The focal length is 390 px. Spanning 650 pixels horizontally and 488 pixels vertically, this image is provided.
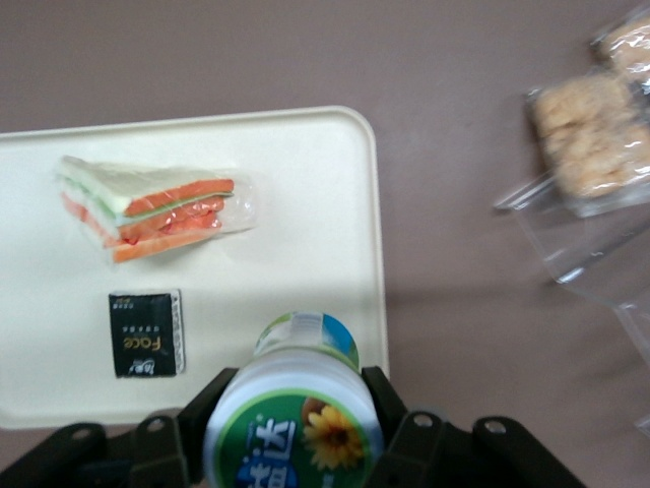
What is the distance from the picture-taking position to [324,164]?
34.2 cm

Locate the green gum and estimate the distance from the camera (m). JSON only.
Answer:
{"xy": [297, 417], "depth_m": 0.110}

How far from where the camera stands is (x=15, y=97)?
0.35 metres

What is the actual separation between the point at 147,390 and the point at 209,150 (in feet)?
0.75

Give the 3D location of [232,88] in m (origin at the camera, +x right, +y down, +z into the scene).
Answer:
(-0.086, -0.137, 0.343)

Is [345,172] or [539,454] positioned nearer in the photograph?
[539,454]

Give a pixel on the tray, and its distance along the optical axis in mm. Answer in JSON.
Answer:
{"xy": [295, 244], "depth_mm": 348}

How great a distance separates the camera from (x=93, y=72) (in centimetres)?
34.8

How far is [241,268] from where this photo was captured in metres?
0.35

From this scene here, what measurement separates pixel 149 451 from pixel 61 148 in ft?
1.17

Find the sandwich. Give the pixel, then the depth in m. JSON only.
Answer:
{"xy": [152, 206], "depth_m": 0.267}

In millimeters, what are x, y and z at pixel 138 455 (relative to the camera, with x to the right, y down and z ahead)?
(-45, 50, 92)

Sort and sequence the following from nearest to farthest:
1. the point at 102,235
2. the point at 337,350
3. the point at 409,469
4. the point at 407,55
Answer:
the point at 409,469 → the point at 337,350 → the point at 102,235 → the point at 407,55

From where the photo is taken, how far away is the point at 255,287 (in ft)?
1.15

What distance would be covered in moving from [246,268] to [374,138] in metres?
0.16

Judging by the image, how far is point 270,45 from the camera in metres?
0.34

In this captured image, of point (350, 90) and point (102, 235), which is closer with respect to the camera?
point (102, 235)

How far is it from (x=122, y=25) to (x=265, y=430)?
37.8 centimetres

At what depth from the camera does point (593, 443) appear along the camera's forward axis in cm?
34.9

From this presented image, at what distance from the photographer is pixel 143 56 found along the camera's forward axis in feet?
1.13

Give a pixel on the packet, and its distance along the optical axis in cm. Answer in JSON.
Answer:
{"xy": [146, 333], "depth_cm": 33.2}
